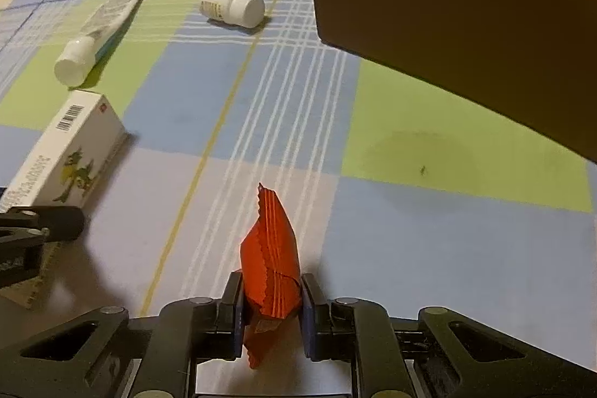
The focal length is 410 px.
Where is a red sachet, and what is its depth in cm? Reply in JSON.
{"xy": [268, 250], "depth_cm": 12.6}
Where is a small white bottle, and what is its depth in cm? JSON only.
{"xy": [225, 4], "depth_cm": 27.5}
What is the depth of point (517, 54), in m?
0.17
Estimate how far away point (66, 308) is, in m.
0.20
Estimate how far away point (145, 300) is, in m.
0.19
